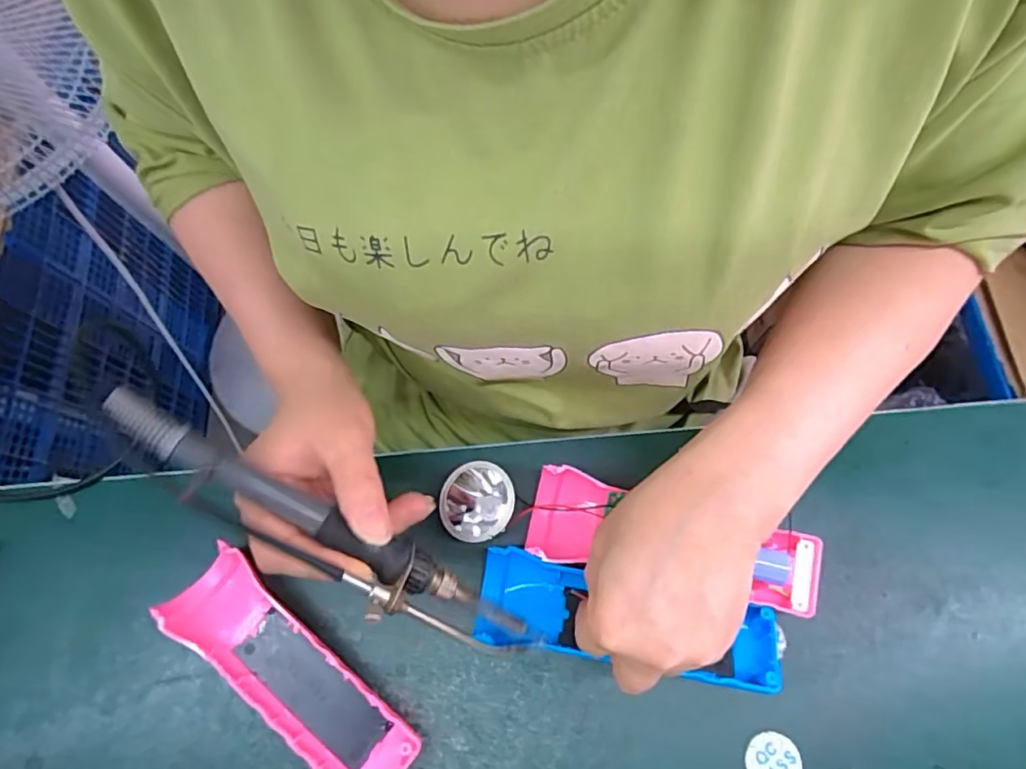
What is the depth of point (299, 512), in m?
0.229
